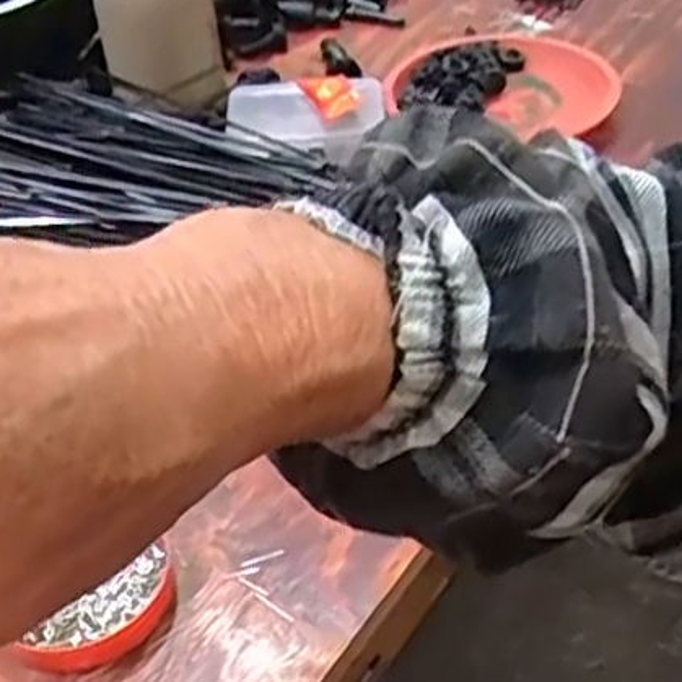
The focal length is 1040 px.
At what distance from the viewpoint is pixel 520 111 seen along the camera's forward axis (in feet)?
2.414

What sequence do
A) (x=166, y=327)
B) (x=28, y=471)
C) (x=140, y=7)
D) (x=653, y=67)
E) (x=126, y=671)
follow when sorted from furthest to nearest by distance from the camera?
(x=653, y=67) > (x=140, y=7) > (x=126, y=671) > (x=166, y=327) > (x=28, y=471)

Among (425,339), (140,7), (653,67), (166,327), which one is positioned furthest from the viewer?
(653,67)

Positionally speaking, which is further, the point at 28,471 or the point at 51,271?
the point at 51,271

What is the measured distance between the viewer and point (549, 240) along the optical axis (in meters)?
0.206

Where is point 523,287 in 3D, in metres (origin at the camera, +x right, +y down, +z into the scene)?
(0.036, -0.010, 0.207)

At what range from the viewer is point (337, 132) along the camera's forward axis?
27.27 inches

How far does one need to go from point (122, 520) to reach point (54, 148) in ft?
1.722

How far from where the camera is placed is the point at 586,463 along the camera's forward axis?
209 mm

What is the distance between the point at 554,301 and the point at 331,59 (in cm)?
62.0

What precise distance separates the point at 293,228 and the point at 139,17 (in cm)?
53.4

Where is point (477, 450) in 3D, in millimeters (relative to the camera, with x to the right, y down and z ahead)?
(28, 23, 215)

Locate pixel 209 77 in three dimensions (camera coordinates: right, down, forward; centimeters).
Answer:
(-9.3, -18.5, 74.4)

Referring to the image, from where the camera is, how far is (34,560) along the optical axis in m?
0.173

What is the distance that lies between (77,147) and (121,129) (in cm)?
3.3

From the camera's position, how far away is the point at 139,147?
66.8 cm

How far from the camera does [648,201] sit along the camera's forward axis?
24.2 cm

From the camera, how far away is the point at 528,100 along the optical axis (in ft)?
2.432

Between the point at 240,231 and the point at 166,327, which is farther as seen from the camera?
the point at 240,231

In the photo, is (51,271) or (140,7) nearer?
(51,271)

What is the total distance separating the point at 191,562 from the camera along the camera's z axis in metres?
0.453

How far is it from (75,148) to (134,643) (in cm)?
35.2

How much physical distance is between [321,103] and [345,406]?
0.513 metres
